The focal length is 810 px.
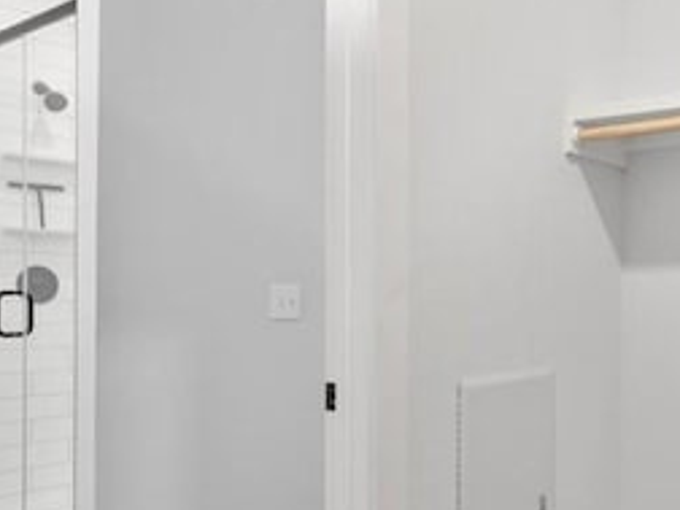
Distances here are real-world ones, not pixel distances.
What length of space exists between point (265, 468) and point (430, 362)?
134 centimetres

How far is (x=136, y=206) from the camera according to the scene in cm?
258

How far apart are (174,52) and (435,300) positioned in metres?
1.38

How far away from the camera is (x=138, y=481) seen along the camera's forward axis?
8.33 feet

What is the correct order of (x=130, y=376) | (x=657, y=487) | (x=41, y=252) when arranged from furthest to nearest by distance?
(x=41, y=252)
(x=130, y=376)
(x=657, y=487)

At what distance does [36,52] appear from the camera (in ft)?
11.0

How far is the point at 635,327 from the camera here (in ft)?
7.24

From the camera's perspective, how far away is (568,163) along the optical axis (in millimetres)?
2064

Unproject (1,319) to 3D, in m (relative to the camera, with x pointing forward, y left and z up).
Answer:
(3.40, 1.20, -0.25)

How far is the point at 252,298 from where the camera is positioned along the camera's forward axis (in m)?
2.85

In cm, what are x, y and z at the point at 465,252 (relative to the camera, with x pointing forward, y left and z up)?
(177, -28, 1)

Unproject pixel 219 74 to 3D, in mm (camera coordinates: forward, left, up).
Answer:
(2790, 354, 576)

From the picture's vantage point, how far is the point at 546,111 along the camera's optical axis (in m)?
2.00

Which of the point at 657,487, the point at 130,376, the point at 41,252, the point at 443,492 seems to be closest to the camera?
the point at 443,492

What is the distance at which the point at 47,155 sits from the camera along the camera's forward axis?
3.49 meters

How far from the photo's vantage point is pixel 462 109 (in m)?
1.78

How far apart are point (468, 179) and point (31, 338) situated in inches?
83.1

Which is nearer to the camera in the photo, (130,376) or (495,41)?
(495,41)

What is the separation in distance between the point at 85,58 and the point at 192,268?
2.19 feet

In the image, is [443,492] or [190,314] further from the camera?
[190,314]

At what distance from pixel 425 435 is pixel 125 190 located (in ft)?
4.24

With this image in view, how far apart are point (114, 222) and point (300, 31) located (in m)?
0.97

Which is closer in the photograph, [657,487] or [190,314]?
[657,487]
